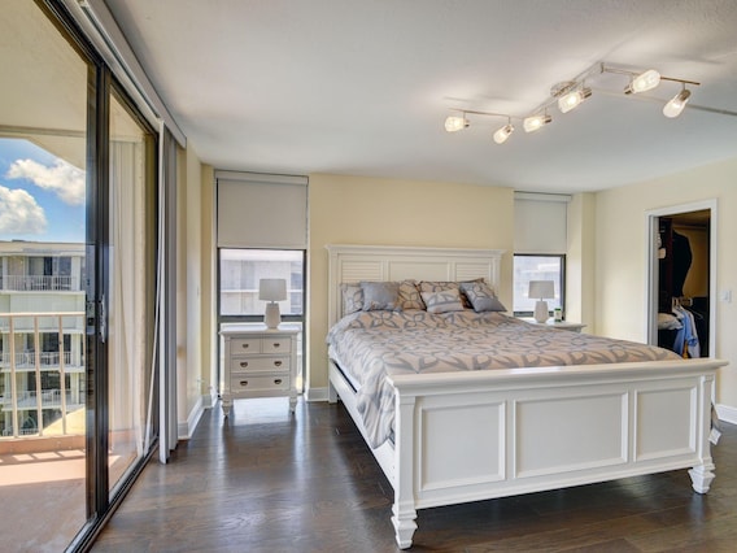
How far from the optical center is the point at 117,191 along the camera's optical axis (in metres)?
2.03

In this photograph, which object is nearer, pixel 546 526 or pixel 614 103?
pixel 546 526

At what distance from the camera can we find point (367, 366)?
220 centimetres

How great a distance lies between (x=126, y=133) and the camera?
2188 millimetres

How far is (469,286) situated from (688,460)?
6.95 ft

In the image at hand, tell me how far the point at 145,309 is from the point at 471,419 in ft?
6.89

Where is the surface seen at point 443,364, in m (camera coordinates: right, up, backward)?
(0.39, -0.45, -1.94)

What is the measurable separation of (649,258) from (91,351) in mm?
4949

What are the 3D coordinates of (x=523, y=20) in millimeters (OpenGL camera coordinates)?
(656, 1083, -1585)

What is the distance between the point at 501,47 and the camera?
1782 mm

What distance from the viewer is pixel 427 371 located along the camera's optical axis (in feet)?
6.21

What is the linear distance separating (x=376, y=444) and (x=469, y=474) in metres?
0.47

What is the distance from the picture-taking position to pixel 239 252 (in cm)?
404

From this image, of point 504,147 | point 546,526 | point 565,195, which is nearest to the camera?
point 546,526

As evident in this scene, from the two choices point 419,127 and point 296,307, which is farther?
point 296,307

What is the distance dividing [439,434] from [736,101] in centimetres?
267

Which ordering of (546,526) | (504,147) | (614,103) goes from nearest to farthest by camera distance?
1. (546,526)
2. (614,103)
3. (504,147)

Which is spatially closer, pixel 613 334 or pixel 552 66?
pixel 552 66

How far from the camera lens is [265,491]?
2167 millimetres

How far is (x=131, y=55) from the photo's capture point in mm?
1815

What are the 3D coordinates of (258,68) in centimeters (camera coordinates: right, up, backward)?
(-58, 110, -199)

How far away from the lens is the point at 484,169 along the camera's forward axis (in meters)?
3.73

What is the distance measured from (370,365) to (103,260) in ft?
4.75
